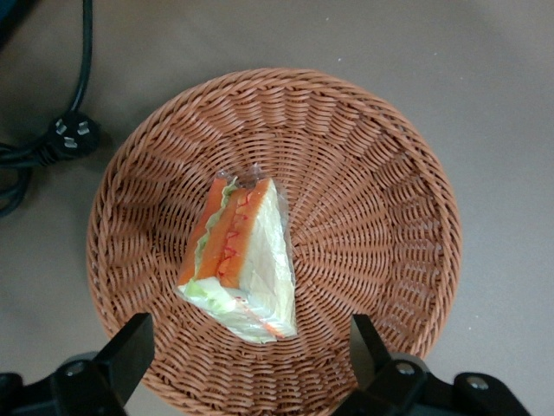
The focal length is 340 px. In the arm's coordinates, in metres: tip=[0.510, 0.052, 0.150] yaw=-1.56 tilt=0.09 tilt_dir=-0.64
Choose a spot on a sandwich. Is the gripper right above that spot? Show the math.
Sandwich: pixel (241, 261)
Going straight down, the gripper lands at: (255, 298)
Error right in the picture ≈ -0.008 m
Error up in the picture ≈ 0.023 m
Picture right, in the arm's axes = (cos(yaw), sin(yaw)) = (cos(-1.56), sin(-1.56)) = (0.011, -1.000)
Picture up, in the arm's axes = (-sin(yaw), cos(yaw)) = (1.000, 0.011)
Move = error right × picture right + error up × picture up = -0.008 × (0.011, -1.000) + 0.023 × (1.000, 0.011) = (0.023, 0.008) m
Target = tip + move = (0.510, 0.052) + (0.023, 0.008) = (0.533, 0.060) m
Length of the move = √(0.023² + 0.008²) = 0.024 m
Lined up (within 0.02 m)? 0.024 ≥ 0.02, so no
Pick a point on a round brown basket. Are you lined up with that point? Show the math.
Round brown basket: pixel (381, 173)
Going straight down, the gripper lands at: (255, 298)
Error right in the picture ≈ 0.110 m
Error up in the picture ≈ 0.073 m
Picture right, in the arm's axes = (cos(yaw), sin(yaw)) = (cos(-1.56), sin(-1.56)) = (0.011, -1.000)
Picture up, in the arm's axes = (-sin(yaw), cos(yaw)) = (1.000, 0.011)
Move = error right × picture right + error up × picture up = 0.110 × (0.011, -1.000) + 0.073 × (1.000, 0.011) = (0.074, -0.109) m
Target = tip + move = (0.510, 0.052) + (0.074, -0.109) = (0.584, -0.057) m
Length of the move = √(0.074² + (-0.109)²) = 0.132 m
Lined up (within 0.02 m)? 0.132 ≥ 0.02, so no
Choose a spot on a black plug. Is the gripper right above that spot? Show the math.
Black plug: pixel (72, 135)
Going straight down, the gripper lands at: (255, 298)
Error right in the picture ≈ -0.146 m
Error up in the picture ≈ 0.106 m
Picture right, in the arm's axes = (cos(yaw), sin(yaw)) = (cos(-1.56), sin(-1.56)) = (0.011, -1.000)
Picture up, in the arm's axes = (-sin(yaw), cos(yaw)) = (1.000, 0.011)
Move = error right × picture right + error up × picture up = -0.146 × (0.011, -1.000) + 0.106 × (1.000, 0.011) = (0.104, 0.147) m
Target = tip + move = (0.510, 0.052) + (0.104, 0.147) = (0.614, 0.199) m
Length of the move = √(0.104² + 0.147²) = 0.180 m
Lined up (within 0.02 m)? 0.180 ≥ 0.02, so no
